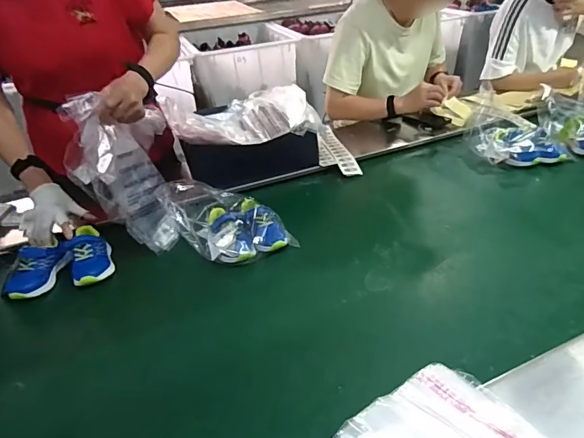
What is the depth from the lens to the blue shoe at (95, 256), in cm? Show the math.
Edges: (89, 225), (89, 286)
Physical size across the line of sight ≈ 12.8 cm
Apparent size = 286 − 225 = 61 px
Focal length ≈ 420 px
Depth = focal length × physical size / apparent size = 420 × 12.8 / 61 = 88.1 cm
